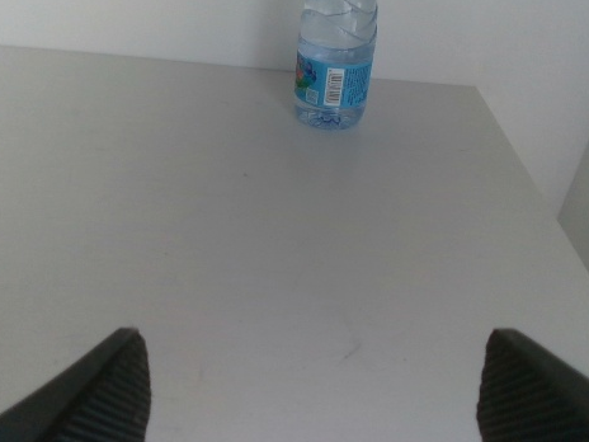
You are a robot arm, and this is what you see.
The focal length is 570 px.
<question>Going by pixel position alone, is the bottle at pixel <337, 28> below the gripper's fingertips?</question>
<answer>No</answer>
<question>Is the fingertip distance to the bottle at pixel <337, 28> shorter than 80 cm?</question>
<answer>Yes</answer>
